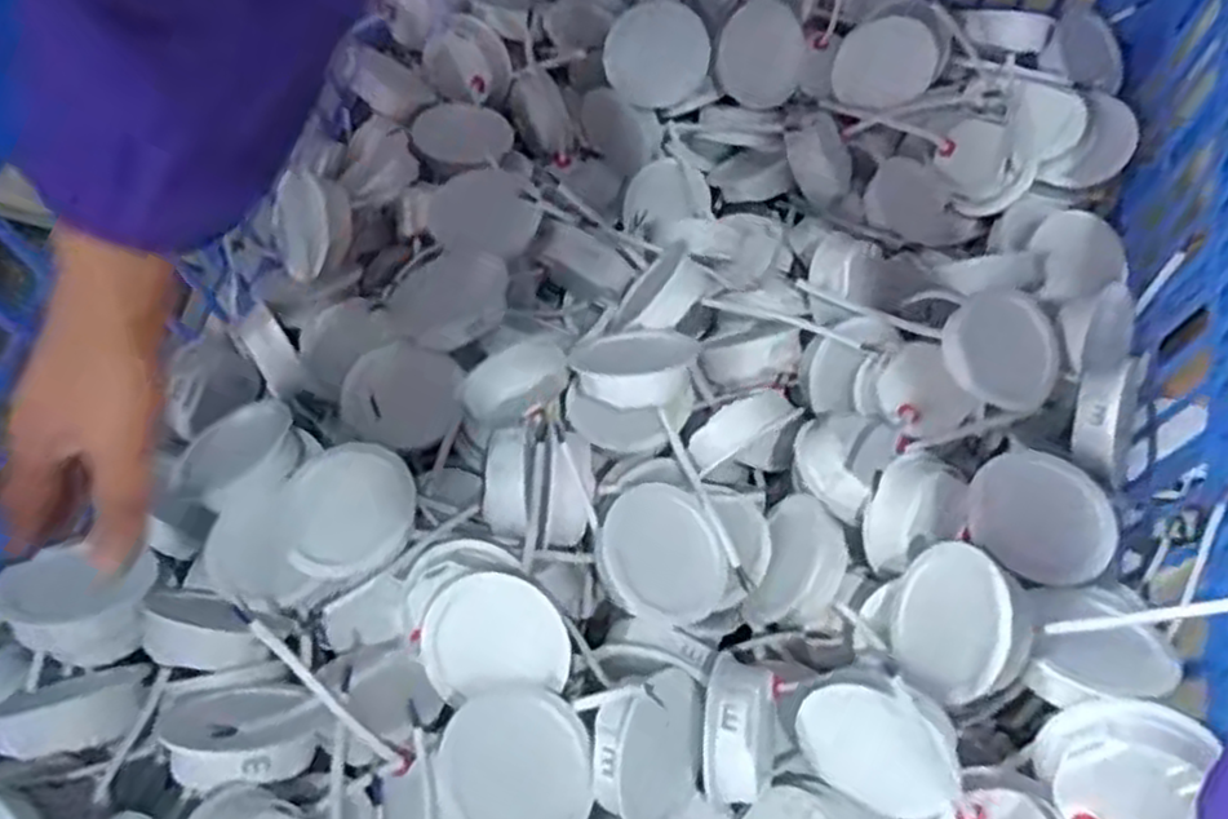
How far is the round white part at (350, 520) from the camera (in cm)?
48.0
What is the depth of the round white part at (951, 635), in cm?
43.0
